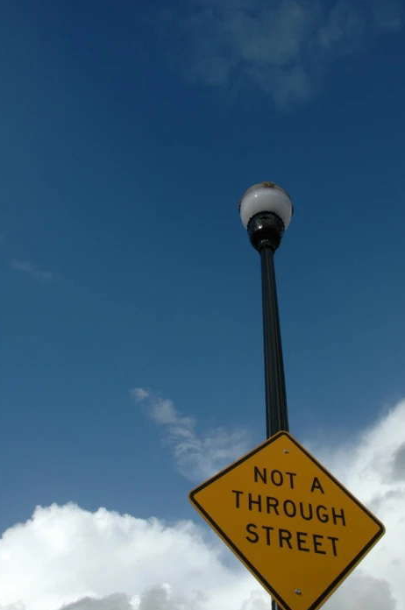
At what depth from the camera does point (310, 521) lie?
10.0ft

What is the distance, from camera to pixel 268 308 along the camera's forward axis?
4.39 m

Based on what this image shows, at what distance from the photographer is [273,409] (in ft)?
12.2

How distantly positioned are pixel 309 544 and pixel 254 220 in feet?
10.0

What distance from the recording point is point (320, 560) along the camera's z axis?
2900 mm

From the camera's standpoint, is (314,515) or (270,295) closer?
(314,515)

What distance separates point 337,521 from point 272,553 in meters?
0.49

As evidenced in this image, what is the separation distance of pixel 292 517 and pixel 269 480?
0.82ft

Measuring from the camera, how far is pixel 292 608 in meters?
2.69

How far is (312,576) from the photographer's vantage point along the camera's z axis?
2.83m

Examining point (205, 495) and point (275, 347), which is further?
point (275, 347)

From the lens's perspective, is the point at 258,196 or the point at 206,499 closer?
the point at 206,499

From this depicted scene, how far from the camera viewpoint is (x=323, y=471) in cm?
341

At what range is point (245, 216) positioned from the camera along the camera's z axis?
5.28m

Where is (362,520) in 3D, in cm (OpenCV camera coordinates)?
(94, 126, 319)

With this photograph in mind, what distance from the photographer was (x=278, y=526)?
298 centimetres

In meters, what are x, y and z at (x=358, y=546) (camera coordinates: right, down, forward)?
(0.88, 1.36, 3.06)

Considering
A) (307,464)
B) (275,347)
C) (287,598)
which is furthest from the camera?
(275,347)

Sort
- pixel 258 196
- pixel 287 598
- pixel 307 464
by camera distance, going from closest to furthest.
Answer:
pixel 287 598
pixel 307 464
pixel 258 196

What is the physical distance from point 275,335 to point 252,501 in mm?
1476

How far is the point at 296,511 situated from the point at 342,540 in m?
0.29

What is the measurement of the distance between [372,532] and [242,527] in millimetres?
807

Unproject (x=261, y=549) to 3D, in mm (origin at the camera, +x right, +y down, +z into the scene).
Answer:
(311, 1282, 2868)
